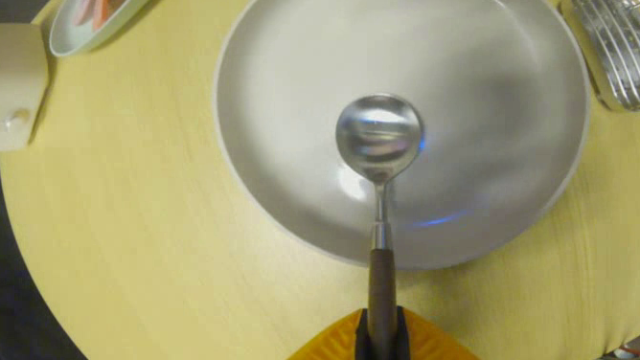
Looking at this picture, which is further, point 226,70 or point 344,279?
point 344,279

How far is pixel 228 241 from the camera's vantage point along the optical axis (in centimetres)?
20.5

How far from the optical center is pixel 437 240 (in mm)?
155

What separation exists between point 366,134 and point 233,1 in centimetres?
15.7

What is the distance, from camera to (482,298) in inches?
6.60

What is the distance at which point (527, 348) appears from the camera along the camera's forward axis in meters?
0.160

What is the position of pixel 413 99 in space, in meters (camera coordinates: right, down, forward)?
(0.050, -0.053, 0.165)

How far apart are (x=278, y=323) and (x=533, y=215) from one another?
186mm

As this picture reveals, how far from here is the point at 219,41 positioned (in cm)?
19.4

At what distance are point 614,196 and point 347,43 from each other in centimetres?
21.0

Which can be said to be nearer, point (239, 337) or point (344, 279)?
point (344, 279)

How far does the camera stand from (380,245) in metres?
0.138

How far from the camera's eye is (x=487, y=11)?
0.144 meters

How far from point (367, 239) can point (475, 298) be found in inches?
3.45

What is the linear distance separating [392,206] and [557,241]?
0.113 metres

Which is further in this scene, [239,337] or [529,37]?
[239,337]

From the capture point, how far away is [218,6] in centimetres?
19.3

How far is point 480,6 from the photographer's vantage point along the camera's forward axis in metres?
0.145

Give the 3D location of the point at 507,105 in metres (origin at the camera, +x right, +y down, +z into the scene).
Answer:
(0.104, -0.051, 0.152)

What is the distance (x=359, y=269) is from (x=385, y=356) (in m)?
0.097

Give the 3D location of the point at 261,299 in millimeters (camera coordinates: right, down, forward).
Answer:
(-45, 94, 205)
